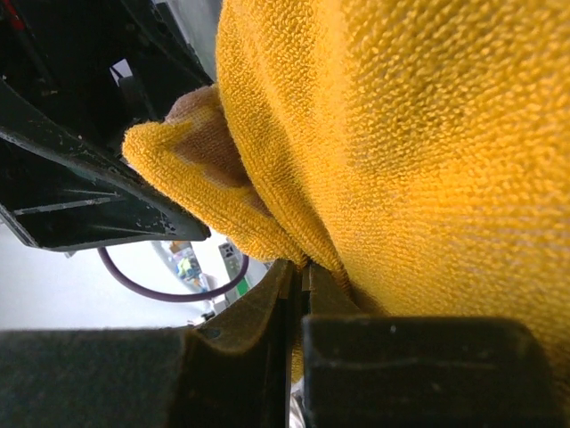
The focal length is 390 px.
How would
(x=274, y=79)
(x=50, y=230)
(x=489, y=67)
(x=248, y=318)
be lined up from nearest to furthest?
(x=489, y=67), (x=248, y=318), (x=274, y=79), (x=50, y=230)

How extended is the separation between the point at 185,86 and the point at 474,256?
184mm

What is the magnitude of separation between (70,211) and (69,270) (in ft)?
7.88

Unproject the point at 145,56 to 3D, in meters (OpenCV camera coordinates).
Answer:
(-0.074, -0.084, 0.212)

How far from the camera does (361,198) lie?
101mm

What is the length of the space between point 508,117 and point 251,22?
7.8 centimetres

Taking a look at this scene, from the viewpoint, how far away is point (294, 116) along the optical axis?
4.50 inches

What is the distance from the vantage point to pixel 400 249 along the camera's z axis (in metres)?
0.10

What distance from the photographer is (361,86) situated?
3.27 inches

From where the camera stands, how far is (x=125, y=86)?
0.23 meters

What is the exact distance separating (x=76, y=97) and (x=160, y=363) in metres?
0.20

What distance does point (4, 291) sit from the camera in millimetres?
2211

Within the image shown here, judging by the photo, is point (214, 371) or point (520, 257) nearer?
point (214, 371)

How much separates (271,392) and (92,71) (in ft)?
0.66

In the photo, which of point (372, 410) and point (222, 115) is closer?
point (372, 410)

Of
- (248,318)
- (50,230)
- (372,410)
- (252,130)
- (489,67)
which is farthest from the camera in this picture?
(50,230)

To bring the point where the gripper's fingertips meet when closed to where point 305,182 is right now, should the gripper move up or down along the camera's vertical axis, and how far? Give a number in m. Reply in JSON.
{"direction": "up", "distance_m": 0.028}

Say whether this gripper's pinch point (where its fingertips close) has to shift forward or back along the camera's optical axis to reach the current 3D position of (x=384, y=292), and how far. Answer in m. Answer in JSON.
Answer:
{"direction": "back", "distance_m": 0.038}

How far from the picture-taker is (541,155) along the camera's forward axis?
5.8 cm

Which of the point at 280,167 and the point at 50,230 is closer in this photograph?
the point at 280,167

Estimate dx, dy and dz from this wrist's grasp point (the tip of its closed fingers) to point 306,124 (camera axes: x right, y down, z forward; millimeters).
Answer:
(-1, -44, -38)

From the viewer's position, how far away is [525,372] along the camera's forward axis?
0.100 ft

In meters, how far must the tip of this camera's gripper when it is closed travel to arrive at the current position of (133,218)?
0.08

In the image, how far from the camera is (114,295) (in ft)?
7.68

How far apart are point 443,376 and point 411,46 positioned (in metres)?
0.06

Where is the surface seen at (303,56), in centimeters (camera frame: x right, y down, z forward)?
(0.5, -4.1, 10.1)

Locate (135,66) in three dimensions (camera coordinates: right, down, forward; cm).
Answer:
(-8.1, -8.0, 21.7)
